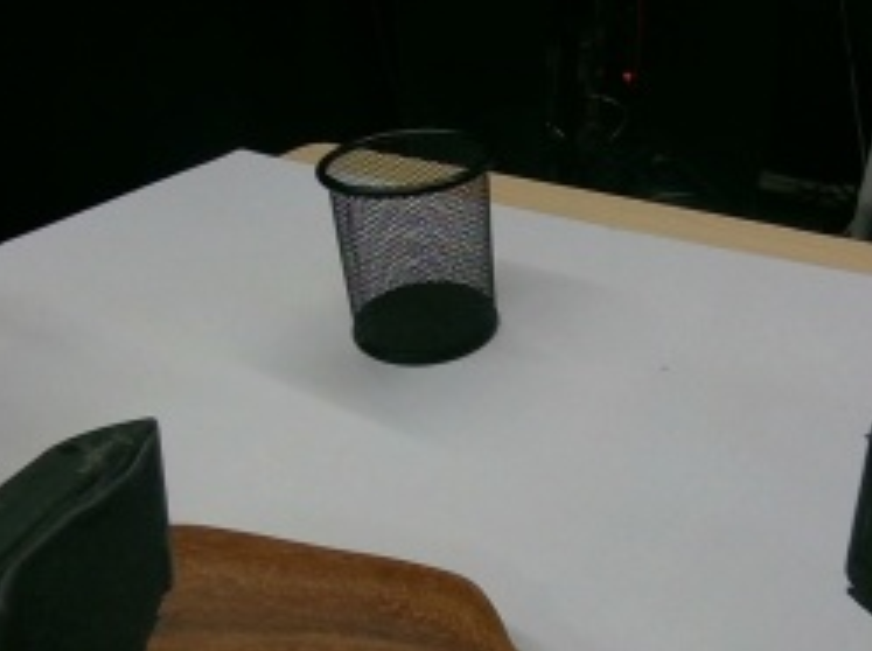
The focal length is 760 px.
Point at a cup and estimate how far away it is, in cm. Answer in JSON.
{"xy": [439, 225], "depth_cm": 36.1}
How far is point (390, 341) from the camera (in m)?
0.40
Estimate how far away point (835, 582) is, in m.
0.27
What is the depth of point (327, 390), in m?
0.39
